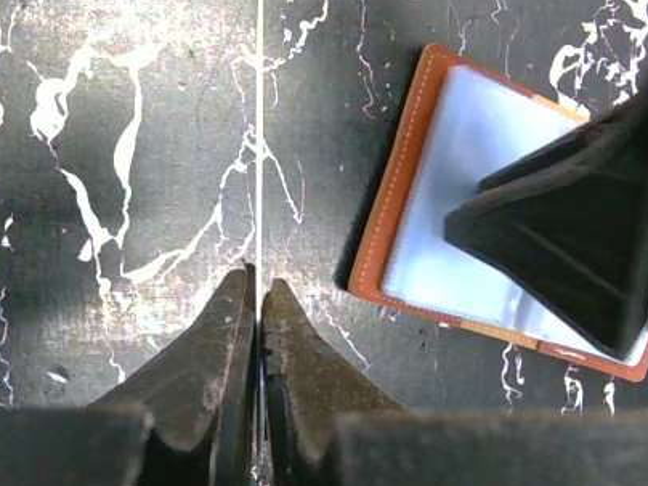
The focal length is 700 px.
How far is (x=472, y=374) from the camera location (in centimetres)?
31.1

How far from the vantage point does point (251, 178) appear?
25.5 centimetres

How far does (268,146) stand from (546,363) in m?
0.168

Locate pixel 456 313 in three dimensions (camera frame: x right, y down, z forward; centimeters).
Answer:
(5.4, 2.9, 29.2)

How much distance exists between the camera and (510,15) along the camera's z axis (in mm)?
293

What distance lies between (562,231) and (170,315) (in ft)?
0.447

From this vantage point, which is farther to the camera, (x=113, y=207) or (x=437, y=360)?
(x=437, y=360)

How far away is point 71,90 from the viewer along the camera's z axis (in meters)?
0.223

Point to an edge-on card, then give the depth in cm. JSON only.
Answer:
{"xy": [259, 121], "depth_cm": 25.3}

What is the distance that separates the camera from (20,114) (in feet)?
0.714

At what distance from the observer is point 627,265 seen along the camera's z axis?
214 millimetres

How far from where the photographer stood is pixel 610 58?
0.318 meters

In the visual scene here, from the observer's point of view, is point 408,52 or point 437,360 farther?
point 437,360

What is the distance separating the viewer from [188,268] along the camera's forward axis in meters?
0.250

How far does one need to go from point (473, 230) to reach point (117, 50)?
140 millimetres

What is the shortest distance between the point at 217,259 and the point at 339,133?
67mm

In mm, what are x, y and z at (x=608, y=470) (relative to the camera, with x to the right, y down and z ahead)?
(13, 10, 33)

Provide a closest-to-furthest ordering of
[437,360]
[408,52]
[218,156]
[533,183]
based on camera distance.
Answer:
[533,183] < [218,156] < [408,52] < [437,360]
